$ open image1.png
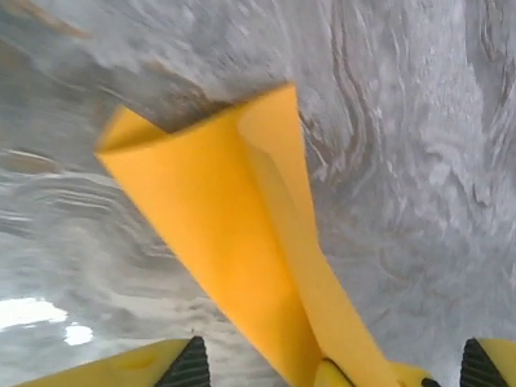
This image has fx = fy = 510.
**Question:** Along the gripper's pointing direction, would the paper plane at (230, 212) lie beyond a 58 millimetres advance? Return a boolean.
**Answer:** true

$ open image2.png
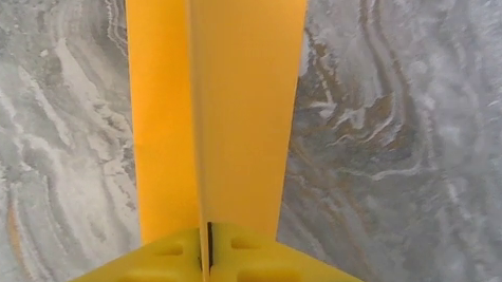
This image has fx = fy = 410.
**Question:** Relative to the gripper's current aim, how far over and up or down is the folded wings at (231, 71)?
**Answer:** right 10 millimetres, up 18 millimetres

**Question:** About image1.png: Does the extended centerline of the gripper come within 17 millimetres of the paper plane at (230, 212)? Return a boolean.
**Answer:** false

